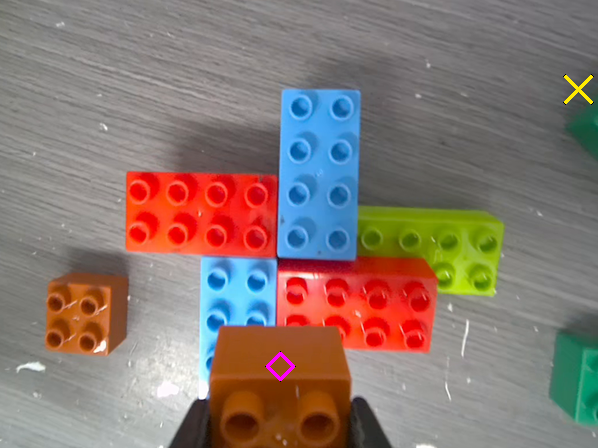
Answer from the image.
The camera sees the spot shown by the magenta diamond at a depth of 8.9 centimeters.
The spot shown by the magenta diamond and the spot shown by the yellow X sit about 18.4 centimeters from each other.
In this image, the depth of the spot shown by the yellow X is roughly 18.1 centimeters.
